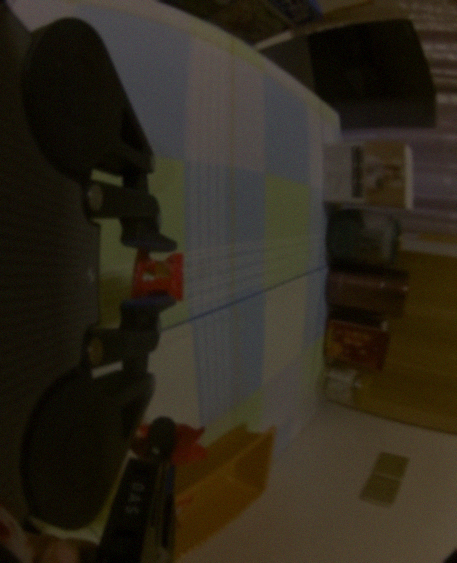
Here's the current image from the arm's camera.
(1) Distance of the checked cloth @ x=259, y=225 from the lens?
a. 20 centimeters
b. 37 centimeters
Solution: b. 37 centimeters
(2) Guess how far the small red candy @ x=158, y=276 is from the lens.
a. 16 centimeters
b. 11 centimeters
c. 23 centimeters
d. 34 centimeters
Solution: a. 16 centimeters
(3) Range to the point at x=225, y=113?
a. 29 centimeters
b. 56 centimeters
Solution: a. 29 centimeters
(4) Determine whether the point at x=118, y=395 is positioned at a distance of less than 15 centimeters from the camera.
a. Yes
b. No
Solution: a. Yes
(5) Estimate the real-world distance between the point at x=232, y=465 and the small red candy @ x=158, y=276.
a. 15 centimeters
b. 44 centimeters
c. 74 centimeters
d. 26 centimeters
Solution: b. 44 centimeters
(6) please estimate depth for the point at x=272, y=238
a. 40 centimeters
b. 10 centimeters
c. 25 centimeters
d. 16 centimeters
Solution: a. 40 centimeters
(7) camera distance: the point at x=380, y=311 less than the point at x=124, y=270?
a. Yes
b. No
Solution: b. No
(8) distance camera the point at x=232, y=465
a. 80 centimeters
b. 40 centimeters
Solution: b. 40 centimeters
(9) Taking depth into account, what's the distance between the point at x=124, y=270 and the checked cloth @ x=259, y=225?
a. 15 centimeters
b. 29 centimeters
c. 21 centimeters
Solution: c. 21 centimeters
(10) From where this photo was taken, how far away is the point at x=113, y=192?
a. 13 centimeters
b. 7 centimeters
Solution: b. 7 centimeters
